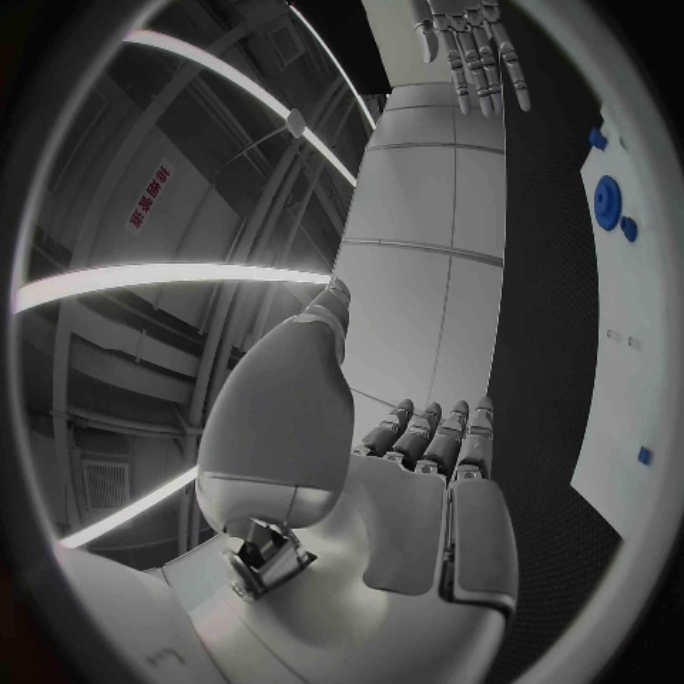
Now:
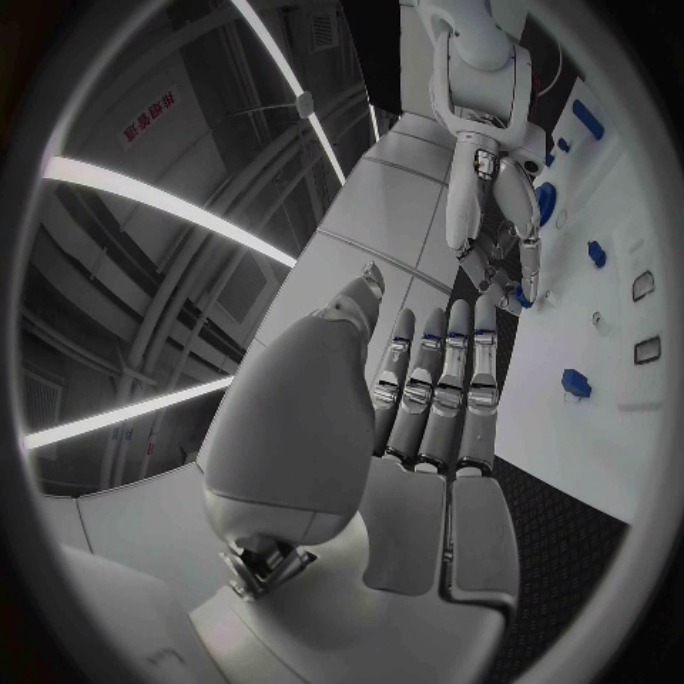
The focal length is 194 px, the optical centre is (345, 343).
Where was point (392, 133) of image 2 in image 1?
[387, 112]
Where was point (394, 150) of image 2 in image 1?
[394, 129]
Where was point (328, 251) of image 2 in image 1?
[359, 258]
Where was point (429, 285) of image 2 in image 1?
[473, 261]
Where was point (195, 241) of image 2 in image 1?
[227, 294]
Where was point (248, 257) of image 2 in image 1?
[281, 289]
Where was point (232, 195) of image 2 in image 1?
[251, 237]
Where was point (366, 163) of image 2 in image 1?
[371, 154]
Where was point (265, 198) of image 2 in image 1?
[282, 226]
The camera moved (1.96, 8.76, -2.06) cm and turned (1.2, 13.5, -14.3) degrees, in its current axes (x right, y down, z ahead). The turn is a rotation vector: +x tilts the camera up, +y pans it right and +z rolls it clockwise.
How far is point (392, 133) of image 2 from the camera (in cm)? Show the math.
Same point in image 1: (387, 112)
Lens distortion: too large to triangulate
Depth: about 158.5 cm
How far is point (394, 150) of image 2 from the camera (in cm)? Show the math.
Same point in image 1: (394, 129)
Lens distortion: too large to triangulate
Depth: about 152.1 cm
